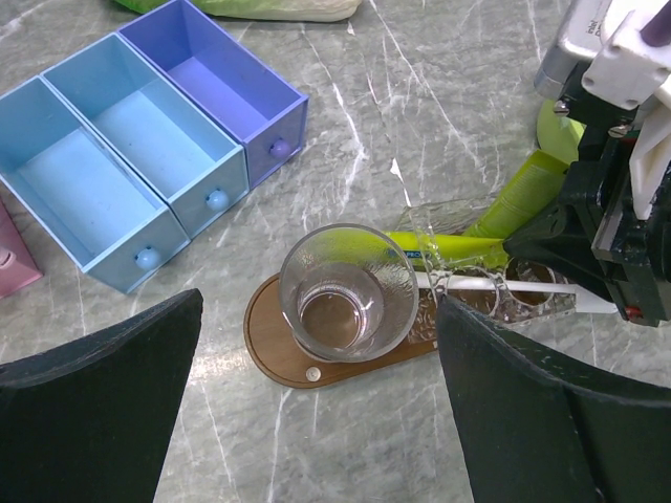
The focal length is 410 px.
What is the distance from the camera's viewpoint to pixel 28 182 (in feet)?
1.225

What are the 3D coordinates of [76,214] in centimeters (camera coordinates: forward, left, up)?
(36.9, 23.4, 3.6)

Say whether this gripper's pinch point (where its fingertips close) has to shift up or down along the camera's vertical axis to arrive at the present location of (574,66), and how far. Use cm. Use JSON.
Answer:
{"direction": "up", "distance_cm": 7.9}

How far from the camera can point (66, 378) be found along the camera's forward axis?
7.5cm

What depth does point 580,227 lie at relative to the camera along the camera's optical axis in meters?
0.203

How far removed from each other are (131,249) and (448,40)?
0.440m

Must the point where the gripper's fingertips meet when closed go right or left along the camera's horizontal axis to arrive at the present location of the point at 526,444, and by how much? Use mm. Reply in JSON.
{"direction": "right", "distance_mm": 43}

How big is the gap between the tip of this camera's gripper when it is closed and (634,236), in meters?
0.126

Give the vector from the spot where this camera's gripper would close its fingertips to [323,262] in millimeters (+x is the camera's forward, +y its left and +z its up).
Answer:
(129, 1, 12)

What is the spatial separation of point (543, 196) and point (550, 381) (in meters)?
0.209

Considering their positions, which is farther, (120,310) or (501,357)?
(120,310)

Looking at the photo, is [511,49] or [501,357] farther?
[511,49]

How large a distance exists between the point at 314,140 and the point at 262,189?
3.08 inches

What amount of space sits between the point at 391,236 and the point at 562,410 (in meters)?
0.240

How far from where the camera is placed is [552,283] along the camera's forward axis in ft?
0.919

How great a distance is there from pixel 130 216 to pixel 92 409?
0.328 m

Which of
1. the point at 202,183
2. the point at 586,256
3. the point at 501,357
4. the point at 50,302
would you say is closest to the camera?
the point at 501,357

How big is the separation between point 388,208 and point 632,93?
290mm

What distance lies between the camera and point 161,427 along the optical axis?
0.117m

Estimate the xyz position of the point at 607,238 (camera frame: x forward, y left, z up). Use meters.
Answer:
(0.163, -0.110, 0.006)

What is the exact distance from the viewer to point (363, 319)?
1.025ft

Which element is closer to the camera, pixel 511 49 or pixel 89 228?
pixel 89 228

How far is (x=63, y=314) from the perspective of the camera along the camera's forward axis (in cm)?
34.4

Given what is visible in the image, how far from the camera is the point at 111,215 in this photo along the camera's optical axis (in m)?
0.373

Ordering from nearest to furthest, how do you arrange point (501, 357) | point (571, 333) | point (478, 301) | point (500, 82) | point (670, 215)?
1. point (501, 357)
2. point (670, 215)
3. point (478, 301)
4. point (571, 333)
5. point (500, 82)

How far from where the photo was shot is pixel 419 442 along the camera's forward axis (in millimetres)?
342

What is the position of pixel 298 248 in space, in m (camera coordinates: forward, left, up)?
(0.244, 0.021, 0.003)
